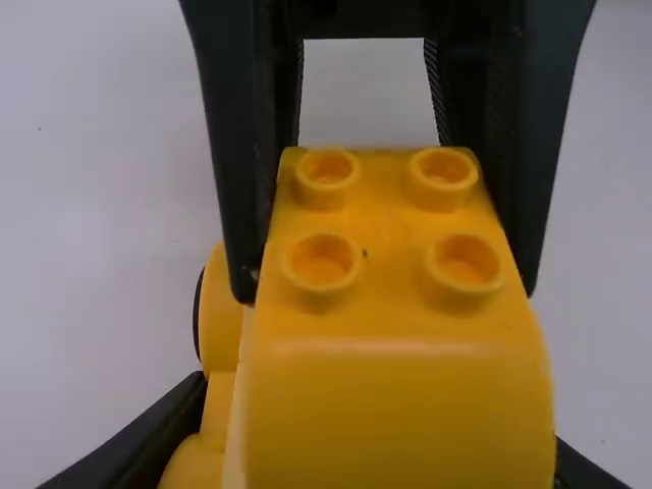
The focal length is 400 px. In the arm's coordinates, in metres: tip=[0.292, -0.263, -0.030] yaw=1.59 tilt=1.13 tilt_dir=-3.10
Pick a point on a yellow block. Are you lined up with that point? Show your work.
Yellow block: at (399, 369)
Where the gripper would land if lowered straight down: (336, 392)
Offset right in the image ≈ 0.009 m
Offset up in the image ≈ -0.016 m (measured in the arm's xy plane; from this camera angle, the point appears above the landing spot)
Image right, in the arm's axes = (cos(yaw), sin(yaw)) = (cos(1.59), sin(1.59)) = (-0.019, 1.000)
Image up, in the arm's axes = (-sin(yaw), cos(yaw)) = (-1.000, -0.019)
Move = offset right · image right + offset up · image up = 0.009 · (-0.019, 1.000) + (-0.016) · (-1.000, -0.019) = (0.016, 0.009) m
New position = tip + move = (0.292, -0.263) + (0.016, 0.009) = (0.308, -0.254) m
Distance to move = √(0.016² + 0.009²) = 0.018 m
Lined up (within 0.02 m)? 0.018 < 0.02, so yes
